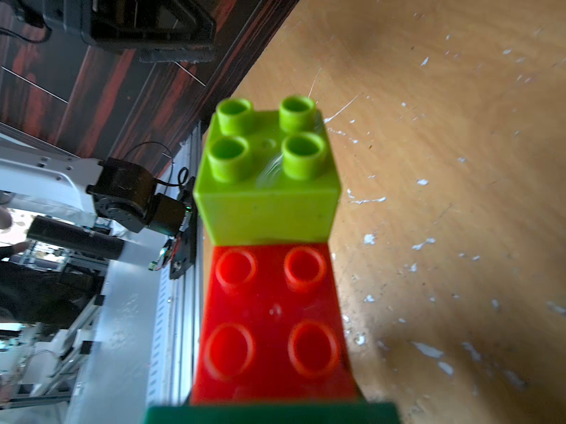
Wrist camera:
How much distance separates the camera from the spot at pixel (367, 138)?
221 millimetres
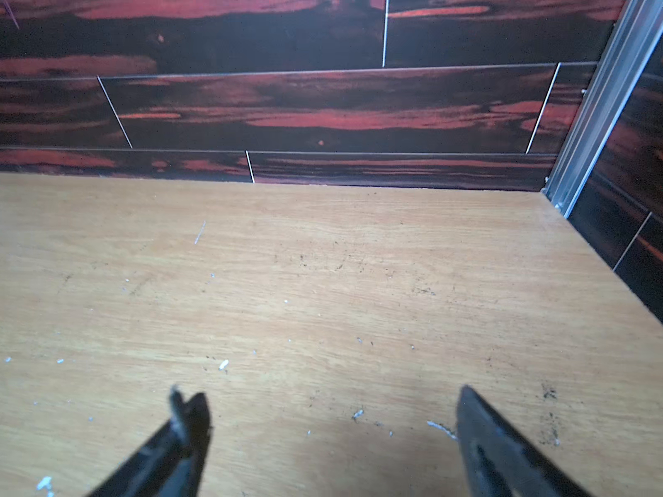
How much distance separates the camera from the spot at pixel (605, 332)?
235 millimetres
